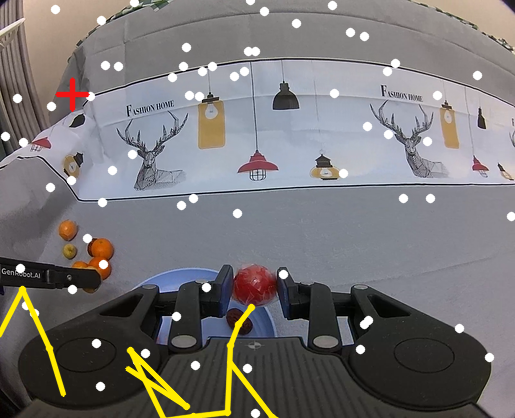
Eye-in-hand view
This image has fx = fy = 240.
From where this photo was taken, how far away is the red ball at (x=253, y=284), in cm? 13.6
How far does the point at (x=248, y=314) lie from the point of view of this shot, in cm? 25.2
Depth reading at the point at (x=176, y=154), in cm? 51.3
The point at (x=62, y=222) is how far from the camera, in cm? 36.6
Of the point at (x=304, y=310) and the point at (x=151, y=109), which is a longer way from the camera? point at (x=151, y=109)
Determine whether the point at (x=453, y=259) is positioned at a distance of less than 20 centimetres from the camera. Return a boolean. false
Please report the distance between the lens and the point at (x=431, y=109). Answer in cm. 45.4
